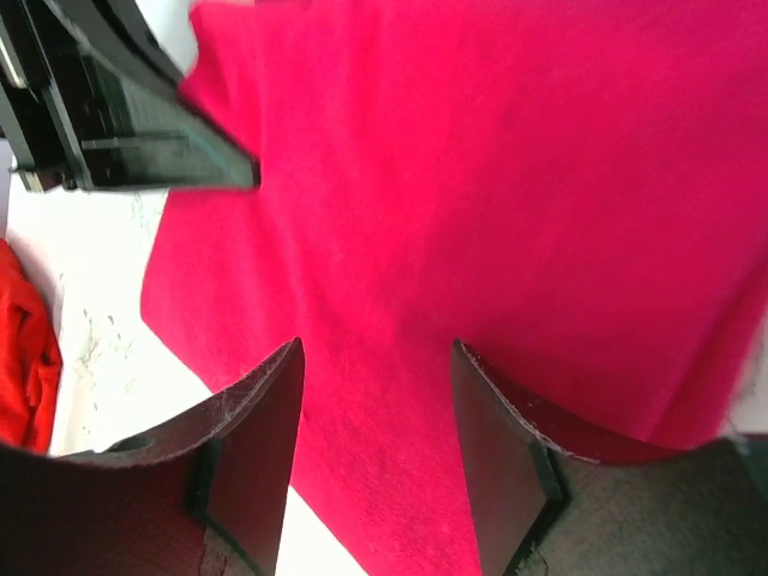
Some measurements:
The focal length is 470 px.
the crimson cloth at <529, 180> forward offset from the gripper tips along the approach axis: 3.9cm
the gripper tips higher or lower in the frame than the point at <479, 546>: higher
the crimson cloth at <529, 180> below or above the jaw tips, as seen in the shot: above
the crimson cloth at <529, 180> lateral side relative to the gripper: right
